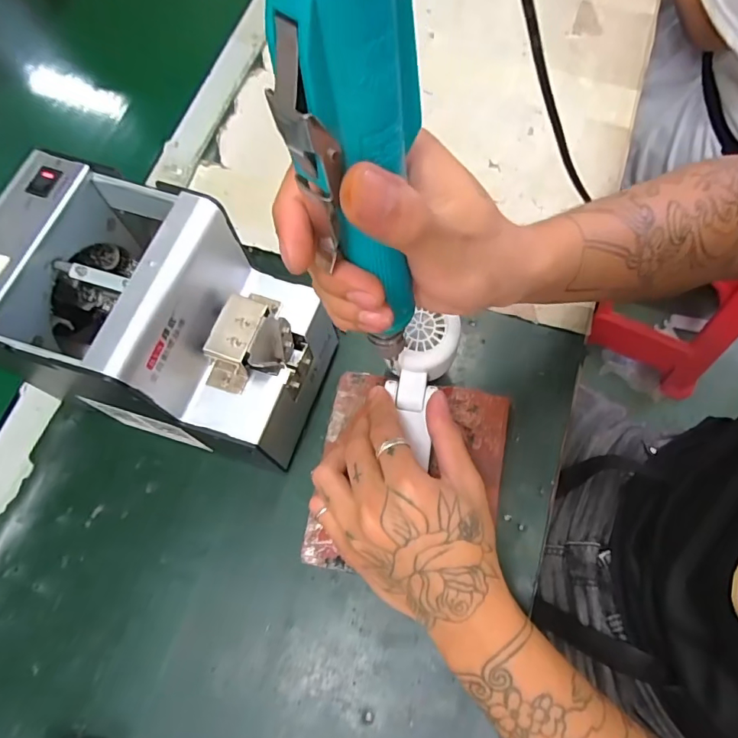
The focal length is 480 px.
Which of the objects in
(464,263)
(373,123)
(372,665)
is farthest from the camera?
(372,665)

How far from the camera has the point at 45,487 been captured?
39.4 centimetres

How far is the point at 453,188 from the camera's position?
0.22m

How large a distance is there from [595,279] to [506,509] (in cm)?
18.2

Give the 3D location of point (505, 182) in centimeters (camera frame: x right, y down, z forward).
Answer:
(14.1, -18.1, 49.0)

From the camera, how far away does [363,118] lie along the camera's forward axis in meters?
0.17

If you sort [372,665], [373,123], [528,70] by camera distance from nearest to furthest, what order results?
[373,123] → [372,665] → [528,70]

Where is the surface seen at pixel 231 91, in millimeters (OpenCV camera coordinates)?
(-138, -290, 580)

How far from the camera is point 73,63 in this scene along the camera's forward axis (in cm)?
95.2

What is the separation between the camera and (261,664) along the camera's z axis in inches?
12.94

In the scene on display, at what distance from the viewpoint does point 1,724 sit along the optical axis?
0.33 metres

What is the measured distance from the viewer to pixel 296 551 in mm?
362

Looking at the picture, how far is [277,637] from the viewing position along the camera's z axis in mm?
334

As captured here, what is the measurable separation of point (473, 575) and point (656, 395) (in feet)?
3.56

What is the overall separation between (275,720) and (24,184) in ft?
1.24

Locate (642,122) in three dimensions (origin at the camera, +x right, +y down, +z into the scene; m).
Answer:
(0.409, -0.355, 0.709)

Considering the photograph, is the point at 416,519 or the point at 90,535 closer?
the point at 416,519

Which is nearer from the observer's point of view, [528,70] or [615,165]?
[615,165]

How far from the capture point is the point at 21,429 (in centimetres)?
41.7

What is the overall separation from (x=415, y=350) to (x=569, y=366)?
0.525ft

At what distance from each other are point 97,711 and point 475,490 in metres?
0.31

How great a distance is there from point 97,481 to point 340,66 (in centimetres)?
36.2
